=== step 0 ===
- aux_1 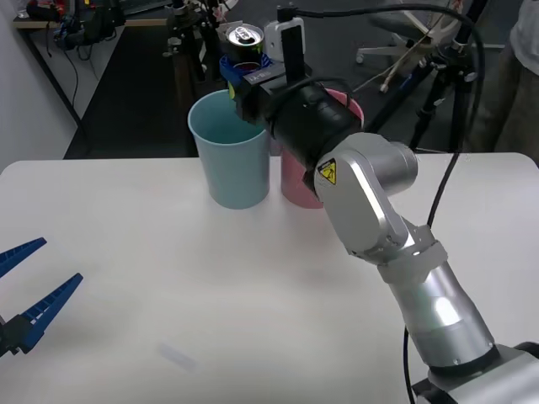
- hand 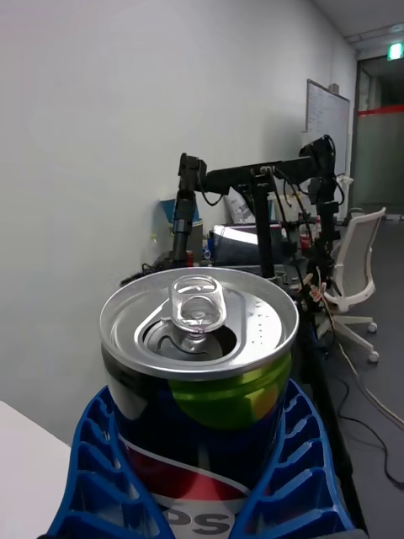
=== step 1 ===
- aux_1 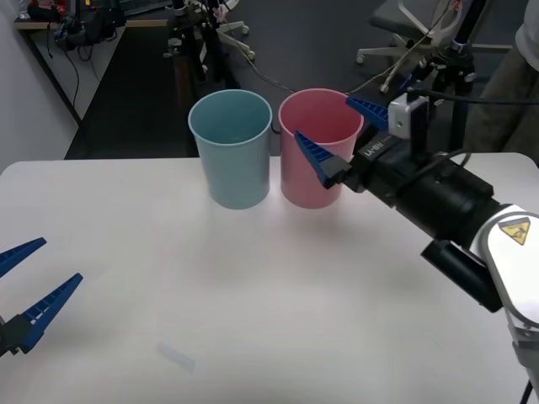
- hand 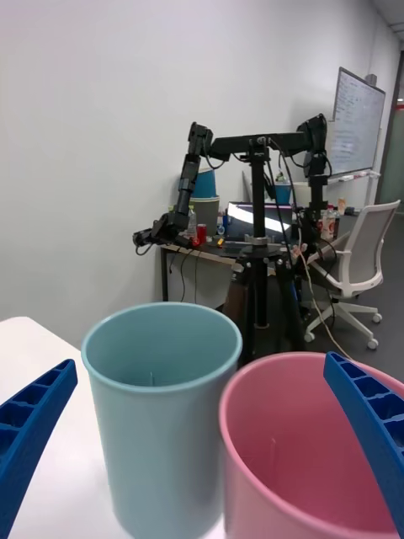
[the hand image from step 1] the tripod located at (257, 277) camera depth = 2.9 feet
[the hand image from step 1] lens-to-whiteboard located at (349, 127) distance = 10.4 feet
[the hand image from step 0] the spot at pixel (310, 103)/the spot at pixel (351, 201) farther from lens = the spot at pixel (351, 201)
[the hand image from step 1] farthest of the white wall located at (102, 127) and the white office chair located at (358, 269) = the white office chair
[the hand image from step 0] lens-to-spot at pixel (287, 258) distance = 6.0 feet
